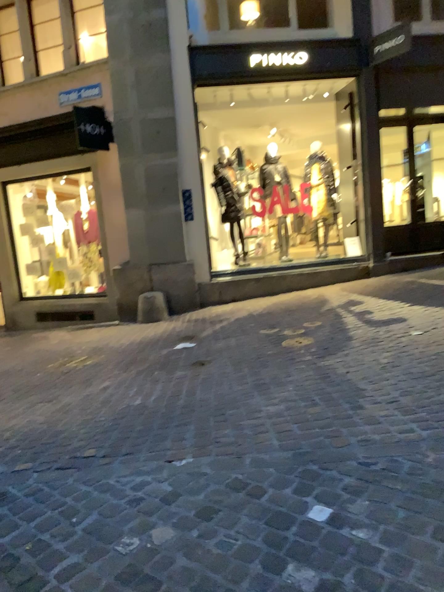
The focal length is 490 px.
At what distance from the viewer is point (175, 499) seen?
82.2 inches

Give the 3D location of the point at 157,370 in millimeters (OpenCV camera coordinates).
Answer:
(-558, 704, 4297)

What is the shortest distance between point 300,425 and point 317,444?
246 millimetres

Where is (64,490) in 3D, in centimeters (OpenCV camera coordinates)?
(-72, 93, 228)

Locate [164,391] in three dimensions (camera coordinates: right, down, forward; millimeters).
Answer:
(-421, 751, 3641)

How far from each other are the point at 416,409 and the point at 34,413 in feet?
8.25

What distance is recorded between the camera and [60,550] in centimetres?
187

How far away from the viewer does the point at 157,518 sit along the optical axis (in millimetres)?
1979

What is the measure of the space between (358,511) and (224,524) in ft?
1.67

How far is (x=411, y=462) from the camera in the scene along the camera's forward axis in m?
2.11

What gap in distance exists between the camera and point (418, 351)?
3.63 m

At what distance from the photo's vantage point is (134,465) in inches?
96.0

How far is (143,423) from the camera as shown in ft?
9.82

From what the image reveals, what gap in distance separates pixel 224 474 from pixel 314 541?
603 millimetres

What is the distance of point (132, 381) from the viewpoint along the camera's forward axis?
402cm

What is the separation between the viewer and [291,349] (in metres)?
4.27

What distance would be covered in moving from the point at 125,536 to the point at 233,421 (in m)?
1.06
